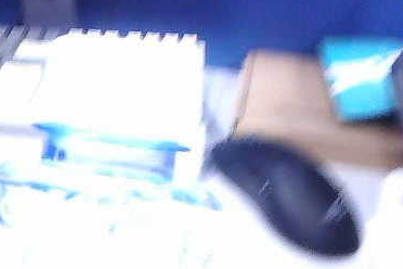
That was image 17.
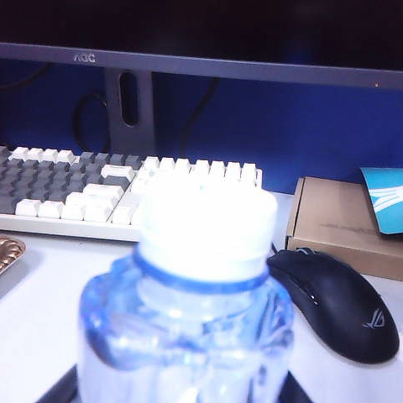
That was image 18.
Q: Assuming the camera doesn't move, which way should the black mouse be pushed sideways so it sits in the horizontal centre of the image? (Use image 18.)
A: Left.
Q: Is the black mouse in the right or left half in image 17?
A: Right.
